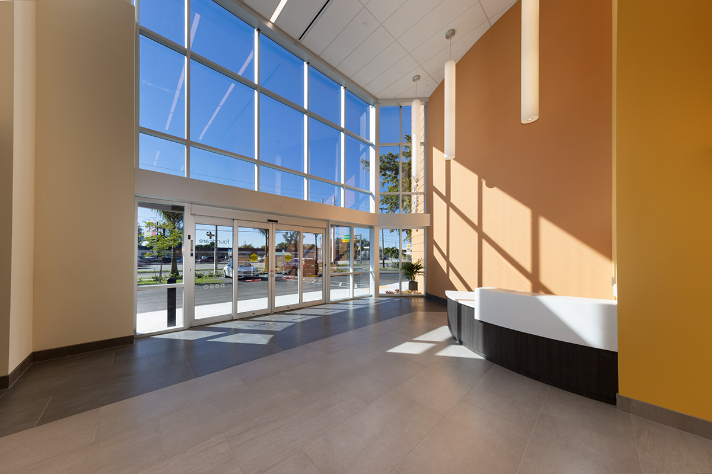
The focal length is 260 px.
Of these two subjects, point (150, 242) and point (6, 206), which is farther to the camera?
point (150, 242)

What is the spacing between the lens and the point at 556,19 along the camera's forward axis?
462 centimetres

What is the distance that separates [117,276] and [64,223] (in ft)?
3.36

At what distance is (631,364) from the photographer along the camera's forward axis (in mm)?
2570

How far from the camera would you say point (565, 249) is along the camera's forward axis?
14.6ft

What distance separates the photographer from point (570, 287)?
4.35m

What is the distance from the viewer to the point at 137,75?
484 centimetres

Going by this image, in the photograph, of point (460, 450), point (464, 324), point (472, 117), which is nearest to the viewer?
point (460, 450)

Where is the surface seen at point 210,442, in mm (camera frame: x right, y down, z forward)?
(-1184, 1676, 2125)

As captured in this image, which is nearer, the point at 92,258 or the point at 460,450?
the point at 460,450

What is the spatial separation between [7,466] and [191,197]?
404 centimetres

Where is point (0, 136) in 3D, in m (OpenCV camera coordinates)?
(-4.09, -1.16, 3.00)

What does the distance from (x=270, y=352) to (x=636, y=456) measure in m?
4.08

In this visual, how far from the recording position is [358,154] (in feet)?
29.9

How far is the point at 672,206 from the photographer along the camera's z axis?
2416mm

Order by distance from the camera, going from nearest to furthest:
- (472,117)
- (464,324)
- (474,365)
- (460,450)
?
(460,450)
(474,365)
(464,324)
(472,117)

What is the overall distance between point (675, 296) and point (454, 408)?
7.46 ft

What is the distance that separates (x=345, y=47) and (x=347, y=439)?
27.6 ft

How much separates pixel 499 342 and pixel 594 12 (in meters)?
5.30

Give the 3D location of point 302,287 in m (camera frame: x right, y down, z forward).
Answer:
(-1.50, 1.42, 7.38)

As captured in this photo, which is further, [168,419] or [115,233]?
[115,233]

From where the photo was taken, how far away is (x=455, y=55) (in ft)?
23.4

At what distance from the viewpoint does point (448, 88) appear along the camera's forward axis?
534 centimetres
